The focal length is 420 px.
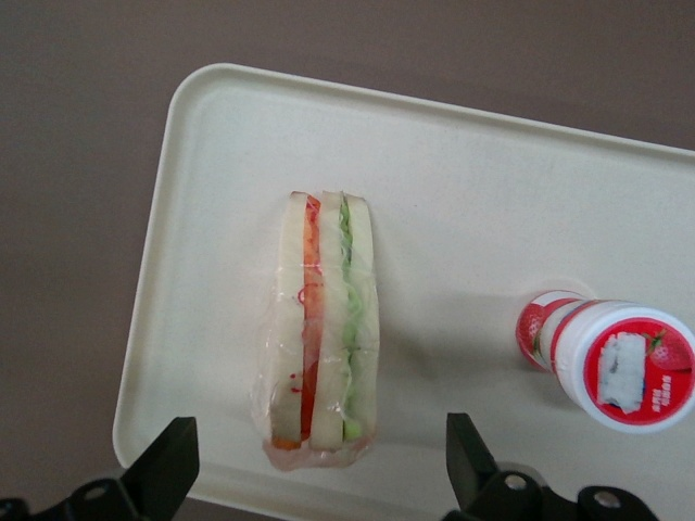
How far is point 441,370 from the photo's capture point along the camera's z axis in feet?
0.857

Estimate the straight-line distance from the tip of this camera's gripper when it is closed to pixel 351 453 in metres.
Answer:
0.025

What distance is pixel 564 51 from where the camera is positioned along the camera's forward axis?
0.249 m

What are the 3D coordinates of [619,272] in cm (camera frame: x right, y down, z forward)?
(16.2, 0.4, 25.3)

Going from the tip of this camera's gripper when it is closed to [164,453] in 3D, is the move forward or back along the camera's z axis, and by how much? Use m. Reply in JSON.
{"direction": "back", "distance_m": 0.043}

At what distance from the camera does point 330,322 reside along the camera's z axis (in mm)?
188

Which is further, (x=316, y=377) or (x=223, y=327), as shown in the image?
(x=223, y=327)

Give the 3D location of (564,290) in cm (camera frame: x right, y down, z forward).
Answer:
(13.0, 1.4, 25.5)

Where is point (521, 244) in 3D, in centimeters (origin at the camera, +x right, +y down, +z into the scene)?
(10.4, -1.3, 25.5)

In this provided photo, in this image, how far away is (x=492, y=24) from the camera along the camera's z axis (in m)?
0.251

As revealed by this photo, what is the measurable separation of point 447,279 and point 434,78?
0.401ft

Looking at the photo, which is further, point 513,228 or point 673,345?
point 513,228

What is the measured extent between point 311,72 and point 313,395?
0.195 m

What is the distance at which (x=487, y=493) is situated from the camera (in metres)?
0.100

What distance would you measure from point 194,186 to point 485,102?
18.6 cm

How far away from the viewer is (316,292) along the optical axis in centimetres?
19.8

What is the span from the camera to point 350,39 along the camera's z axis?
0.256 metres

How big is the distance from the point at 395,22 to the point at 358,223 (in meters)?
0.126

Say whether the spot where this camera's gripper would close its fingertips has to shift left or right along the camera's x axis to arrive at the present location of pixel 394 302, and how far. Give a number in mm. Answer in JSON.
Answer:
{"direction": "right", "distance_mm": 39}

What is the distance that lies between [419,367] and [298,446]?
120 millimetres

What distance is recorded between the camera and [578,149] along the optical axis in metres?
0.250

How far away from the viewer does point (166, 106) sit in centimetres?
26.4

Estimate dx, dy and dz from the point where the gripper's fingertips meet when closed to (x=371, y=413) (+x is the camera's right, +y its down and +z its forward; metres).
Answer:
(0.021, 0.007, 0.008)

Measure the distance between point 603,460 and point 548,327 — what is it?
0.380ft

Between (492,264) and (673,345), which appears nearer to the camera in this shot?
(673,345)
